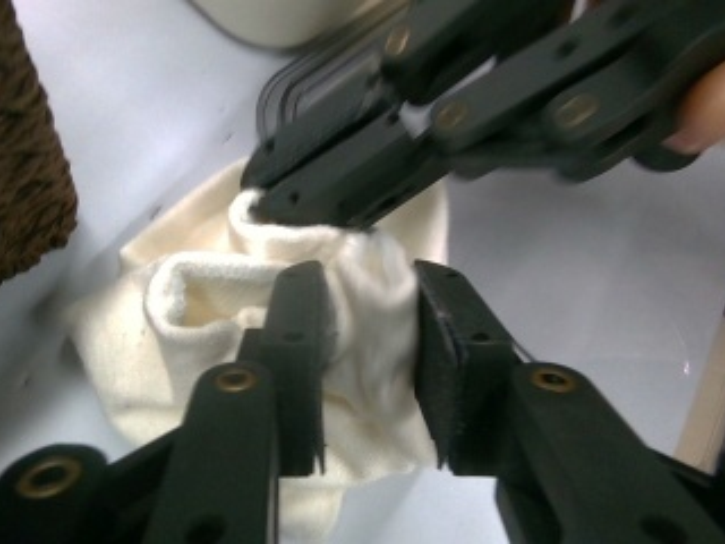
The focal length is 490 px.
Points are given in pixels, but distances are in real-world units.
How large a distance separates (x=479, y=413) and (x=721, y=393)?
0.170 meters

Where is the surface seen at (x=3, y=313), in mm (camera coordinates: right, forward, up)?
(-87, 110, -10)

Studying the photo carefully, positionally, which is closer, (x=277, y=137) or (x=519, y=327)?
(x=277, y=137)

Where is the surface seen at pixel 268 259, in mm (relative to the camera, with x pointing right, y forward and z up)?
(-19, 99, 3)

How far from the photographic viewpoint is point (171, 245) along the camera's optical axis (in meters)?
0.108

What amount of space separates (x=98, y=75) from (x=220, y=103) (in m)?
0.037

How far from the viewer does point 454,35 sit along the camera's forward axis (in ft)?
0.351

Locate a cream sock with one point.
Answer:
[214, 341]

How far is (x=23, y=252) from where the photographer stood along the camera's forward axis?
0.106 m

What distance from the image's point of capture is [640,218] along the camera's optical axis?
0.697 feet

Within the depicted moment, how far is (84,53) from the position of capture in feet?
0.469

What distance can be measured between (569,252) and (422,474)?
4.00 inches

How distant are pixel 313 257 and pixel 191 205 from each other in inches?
1.24

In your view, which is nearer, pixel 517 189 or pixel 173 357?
pixel 173 357

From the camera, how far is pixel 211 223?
0.106 m

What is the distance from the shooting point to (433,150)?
4.03 inches

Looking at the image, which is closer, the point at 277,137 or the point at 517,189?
the point at 277,137

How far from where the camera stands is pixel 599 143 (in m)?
0.099
